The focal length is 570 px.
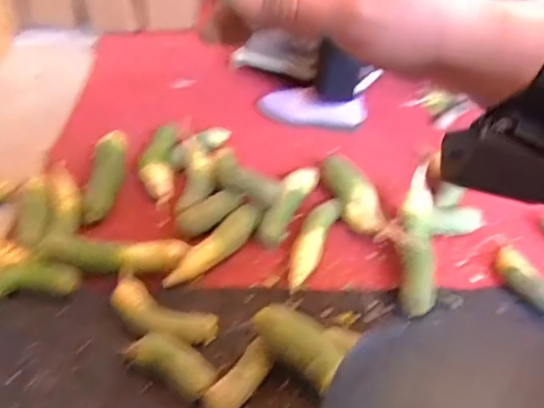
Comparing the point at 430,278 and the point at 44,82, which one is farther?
the point at 44,82

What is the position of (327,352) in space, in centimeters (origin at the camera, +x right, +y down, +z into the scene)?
(7.6, 20.4, 78.4)

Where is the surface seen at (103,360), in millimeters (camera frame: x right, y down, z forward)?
(-246, 229, 835)

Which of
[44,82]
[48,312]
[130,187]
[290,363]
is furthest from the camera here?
[44,82]

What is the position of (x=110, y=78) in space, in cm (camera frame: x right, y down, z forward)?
(-46.7, -36.5, 165.7)

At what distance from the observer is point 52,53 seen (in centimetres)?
164.8

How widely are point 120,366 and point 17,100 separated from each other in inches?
41.58

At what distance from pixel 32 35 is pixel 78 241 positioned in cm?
92.6

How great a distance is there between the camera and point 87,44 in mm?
1684

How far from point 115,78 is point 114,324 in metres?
0.967

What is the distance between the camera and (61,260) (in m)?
0.942

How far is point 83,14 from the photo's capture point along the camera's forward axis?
1.810 m

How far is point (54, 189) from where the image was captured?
3.624 feet

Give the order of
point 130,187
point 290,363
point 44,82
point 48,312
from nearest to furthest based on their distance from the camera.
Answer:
point 290,363
point 48,312
point 130,187
point 44,82

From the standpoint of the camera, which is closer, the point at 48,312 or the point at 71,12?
the point at 48,312

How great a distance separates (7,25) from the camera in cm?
175.4

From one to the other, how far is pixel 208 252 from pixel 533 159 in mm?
696

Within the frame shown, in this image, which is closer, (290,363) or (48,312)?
(290,363)

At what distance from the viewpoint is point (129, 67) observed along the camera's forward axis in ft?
5.348

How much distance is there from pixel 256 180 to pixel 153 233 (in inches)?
12.79

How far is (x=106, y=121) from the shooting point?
166.2 centimetres

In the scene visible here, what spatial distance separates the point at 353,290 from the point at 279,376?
0.748ft

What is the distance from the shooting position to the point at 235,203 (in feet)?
3.337
